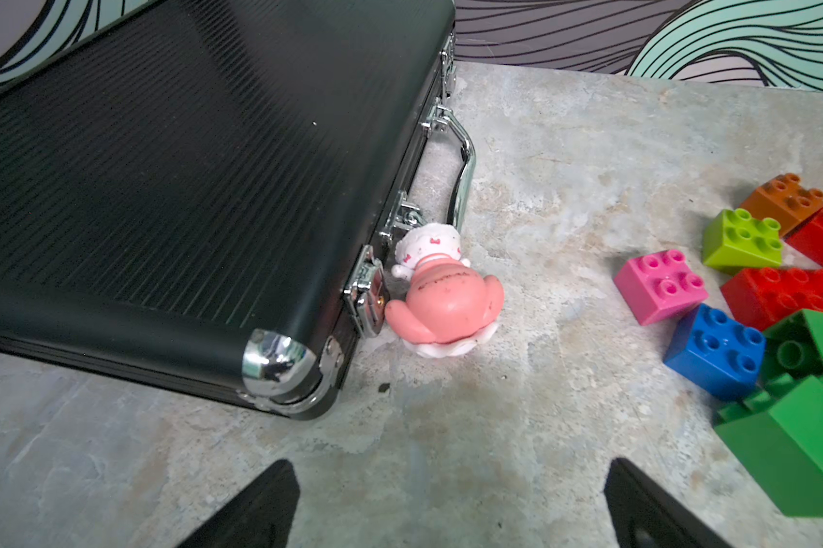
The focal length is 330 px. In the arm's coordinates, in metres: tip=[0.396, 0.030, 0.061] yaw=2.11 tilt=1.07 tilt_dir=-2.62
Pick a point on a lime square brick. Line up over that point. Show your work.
Lime square brick: pixel (742, 243)
Going straight down, the gripper lands at: (448, 484)
Offset right in the picture ~ 0.177 m
Offset up in the picture ~ 0.117 m
Picture right, in the arm's axes = (cos(yaw), sin(yaw)) = (cos(2.11), sin(2.11)) = (-0.513, 0.858)
Picture up, in the arm's axes = (-sin(yaw), cos(yaw)) = (-0.858, -0.513)
Move = offset right * picture right + offset up * picture up = 0.177 * (-0.513, 0.858) + 0.117 * (-0.858, -0.513) = (-0.191, 0.092) m
Target = tip + move = (0.396, 0.030) + (-0.191, 0.092) = (0.205, 0.122) m
Distance to move = sqrt((-0.191)**2 + 0.092**2) = 0.212 m
Lined up before moving (within 0.02 m)? 0.212 >= 0.02, so no
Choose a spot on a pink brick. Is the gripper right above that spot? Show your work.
Pink brick: pixel (658, 285)
Going straight down, the gripper lands at: (448, 484)
Offset right in the picture ~ 0.111 m
Offset up in the picture ~ 0.085 m
Picture right, in the arm's axes = (cos(yaw), sin(yaw)) = (cos(2.11), sin(2.11)) = (-0.513, 0.858)
Picture up, in the arm's axes = (-sin(yaw), cos(yaw)) = (-0.858, -0.513)
Move = offset right * picture right + offset up * picture up = 0.111 * (-0.513, 0.858) + 0.085 * (-0.858, -0.513) = (-0.130, 0.052) m
Target = tip + move = (0.396, 0.030) + (-0.130, 0.052) = (0.266, 0.082) m
Distance to move = sqrt((-0.130)**2 + 0.052**2) = 0.140 m
Lined up (within 0.02 m)? 0.140 >= 0.02, so no
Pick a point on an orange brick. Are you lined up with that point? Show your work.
Orange brick: pixel (781, 201)
Going straight down, the gripper lands at: (448, 484)
Offset right in the picture ~ 0.223 m
Offset up in the picture ~ 0.152 m
Picture right, in the arm's axes = (cos(yaw), sin(yaw)) = (cos(2.11), sin(2.11)) = (-0.513, 0.858)
Picture up, in the arm's axes = (-sin(yaw), cos(yaw)) = (-0.858, -0.513)
Move = offset right * picture right + offset up * picture up = 0.223 * (-0.513, 0.858) + 0.152 * (-0.858, -0.513) = (-0.245, 0.113) m
Target = tip + move = (0.396, 0.030) + (-0.245, 0.113) = (0.151, 0.143) m
Distance to move = sqrt((-0.245)**2 + 0.113**2) = 0.270 m
Lined up (within 0.02 m)? 0.270 >= 0.02, so no
